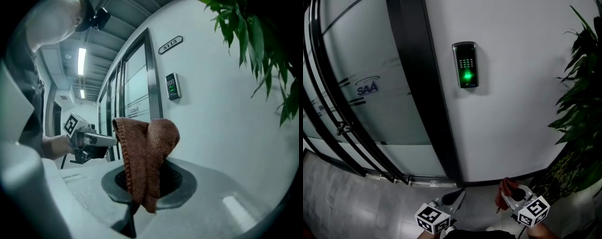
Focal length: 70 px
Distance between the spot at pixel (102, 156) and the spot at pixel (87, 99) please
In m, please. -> 5.734 metres
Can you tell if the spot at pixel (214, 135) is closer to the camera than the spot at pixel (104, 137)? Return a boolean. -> false
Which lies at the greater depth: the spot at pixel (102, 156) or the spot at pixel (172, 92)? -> the spot at pixel (172, 92)
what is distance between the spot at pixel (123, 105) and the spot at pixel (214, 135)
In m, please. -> 1.219 metres
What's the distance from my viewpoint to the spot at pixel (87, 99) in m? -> 3.897 metres
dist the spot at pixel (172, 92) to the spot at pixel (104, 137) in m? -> 0.443 metres
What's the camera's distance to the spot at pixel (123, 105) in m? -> 1.167 metres
